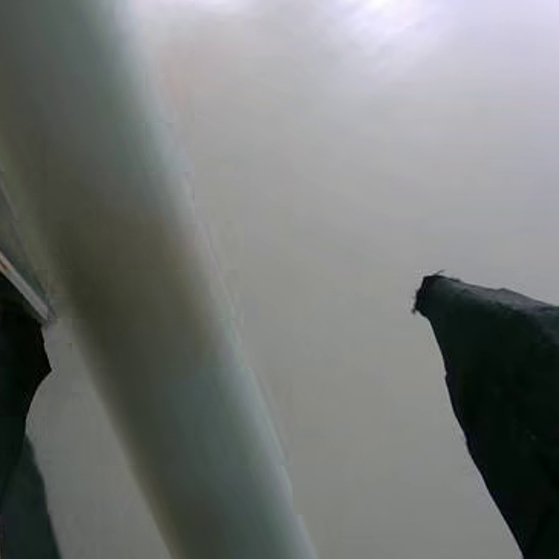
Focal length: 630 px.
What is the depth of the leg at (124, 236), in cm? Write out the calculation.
True size ≈ 2.3 cm
Opposite edges: (49, 268), (188, 211)
Size in pixels = √((188 − 49)² + (268 − 211)²) = 150 px
Distance = focal length × true size / size in pixels = 630 × 2.3 / 150 = 9.7 cm
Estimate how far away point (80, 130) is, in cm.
8.6
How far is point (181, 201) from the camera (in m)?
0.098
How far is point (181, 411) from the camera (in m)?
0.104
